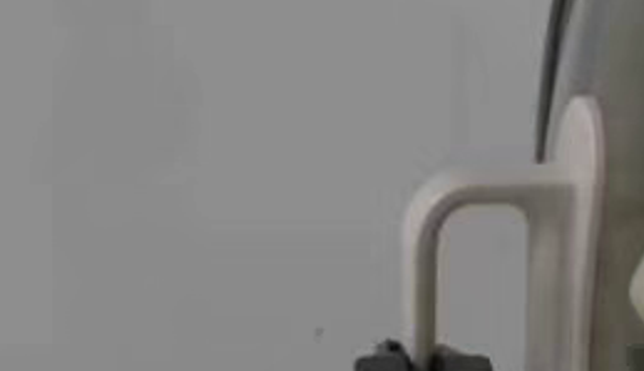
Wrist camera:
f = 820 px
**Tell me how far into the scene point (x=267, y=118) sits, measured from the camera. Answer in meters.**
Roughly 0.488 m from the viewpoint.

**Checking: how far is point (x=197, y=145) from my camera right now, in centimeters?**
Estimated at 49.2 cm.

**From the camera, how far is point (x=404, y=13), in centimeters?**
About 47.5 cm.

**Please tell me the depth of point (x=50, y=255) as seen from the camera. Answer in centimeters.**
51.1 cm from the camera.

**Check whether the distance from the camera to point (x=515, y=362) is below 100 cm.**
yes

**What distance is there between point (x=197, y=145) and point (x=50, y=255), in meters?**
I'd say 0.114 m.

